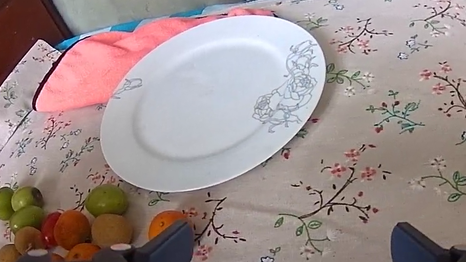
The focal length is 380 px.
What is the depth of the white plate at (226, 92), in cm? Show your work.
Actual size ≈ 20.4 cm
Opposite edges: (104, 157), (320, 49)
Size in the image = √((320 - 104)² + (157 - 49)²) = 241 px
Depth = focal length · actual size / size in the image = 380 · 20.4 / 241 = 32.2 cm
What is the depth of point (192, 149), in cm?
29.0
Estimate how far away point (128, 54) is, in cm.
38.7
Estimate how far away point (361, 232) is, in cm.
22.1
